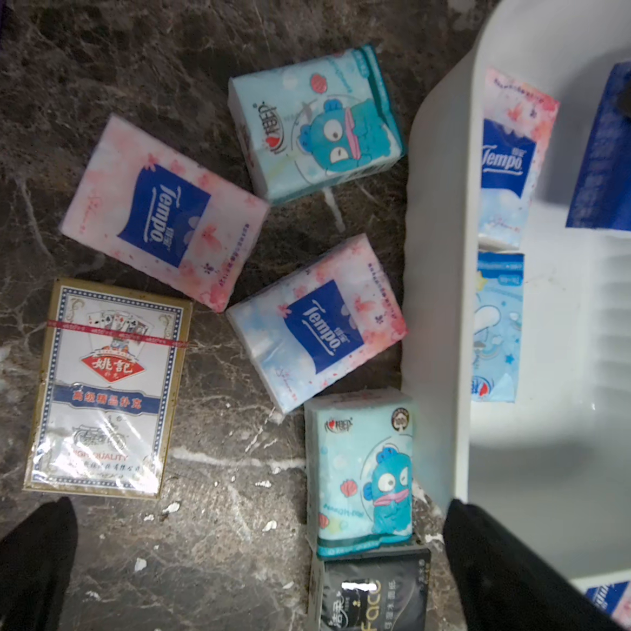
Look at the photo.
**Question:** Taking horizontal pixel position as a number rising toward the right, does the pink-and-blue Tempo pack at pixel (318, 329) score higher than the pale blue cartoon pack at pixel (497, 325)? Answer in JSON.
**Answer:** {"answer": "no"}

**Question:** Hooking the pink Tempo pack at pixel (165, 211) and towing it rightward across the picture would take it which way, toward the centre or away from the centre? Answer in JSON.
**Answer:** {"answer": "toward the centre"}

**Question:** To move the view from the black Face pack at pixel (374, 595) over to the pale blue cartoon pack at pixel (497, 325), should the frame pan right or left? Answer in JSON.
**Answer:** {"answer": "right"}

**Question:** After rotating the image a quarter turn to the right, would the black Face pack at pixel (374, 595) sit below or above the pink Tempo pack at pixel (165, 211)? Answer in JSON.
**Answer:** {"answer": "below"}

**Question:** If you convert top-origin pixel y to y-up coordinates using y' = height - y, which has the smaller y', the blossom-print Tempo pack at pixel (508, 163) or the black Face pack at pixel (374, 595)? Answer in JSON.
**Answer:** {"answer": "the black Face pack"}

**Question:** If the blossom-print Tempo pack at pixel (508, 163) started tipping sideways toward the teal cartoon pack at pixel (318, 124), which side of the blossom-print Tempo pack at pixel (508, 163), left or right as the camera sees it, would need a brace? Answer in JSON.
**Answer:** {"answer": "left"}

